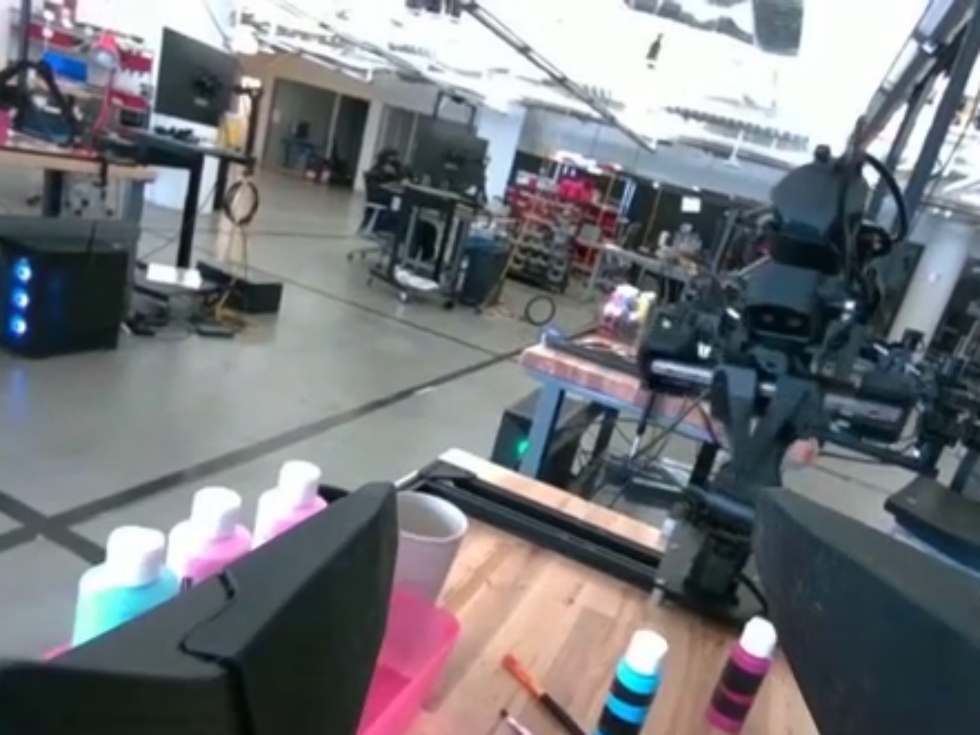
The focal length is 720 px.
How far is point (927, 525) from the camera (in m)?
2.359
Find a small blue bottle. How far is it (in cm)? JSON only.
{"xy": [643, 665], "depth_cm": 54.4}
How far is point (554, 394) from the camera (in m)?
1.990
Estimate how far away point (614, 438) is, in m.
3.115
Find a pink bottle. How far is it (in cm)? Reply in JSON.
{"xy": [292, 500], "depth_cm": 51.1}
